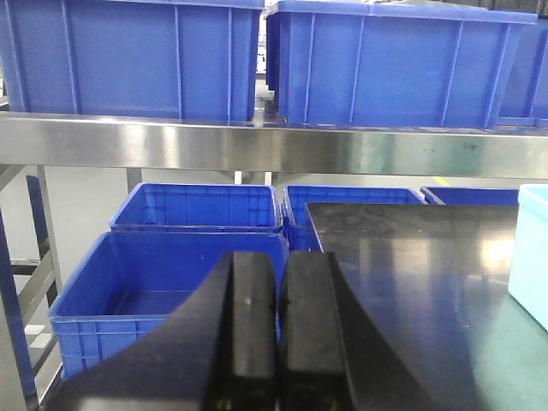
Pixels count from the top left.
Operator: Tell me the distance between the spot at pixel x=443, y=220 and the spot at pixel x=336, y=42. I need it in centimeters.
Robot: Around 27.0 centimetres
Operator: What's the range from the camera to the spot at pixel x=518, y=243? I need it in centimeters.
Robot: Around 36.1 centimetres
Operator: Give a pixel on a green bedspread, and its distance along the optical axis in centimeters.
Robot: Not visible
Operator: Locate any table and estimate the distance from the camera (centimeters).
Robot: x=410, y=257, 44.8 centimetres
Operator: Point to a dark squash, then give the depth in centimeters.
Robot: Not visible
